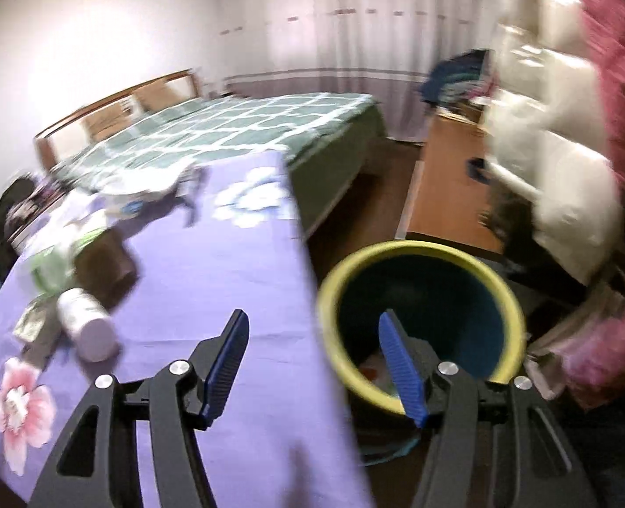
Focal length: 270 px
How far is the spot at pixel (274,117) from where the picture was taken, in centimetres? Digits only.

140.4

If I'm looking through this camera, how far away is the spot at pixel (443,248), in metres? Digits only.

0.330

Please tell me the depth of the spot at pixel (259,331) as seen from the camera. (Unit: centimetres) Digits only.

20.7

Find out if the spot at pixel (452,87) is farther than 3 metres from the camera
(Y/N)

N.

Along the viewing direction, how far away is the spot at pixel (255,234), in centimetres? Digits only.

30.5

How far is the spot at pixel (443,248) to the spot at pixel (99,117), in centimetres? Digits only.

263.3

